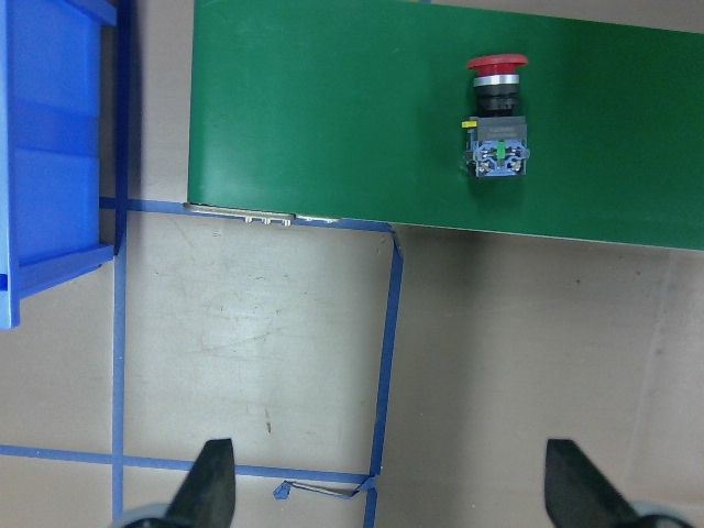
> The glossy green conveyor belt at <331, 103> within 50 centimeters of the fingers' ends?
(a) Yes
(b) No
(a)
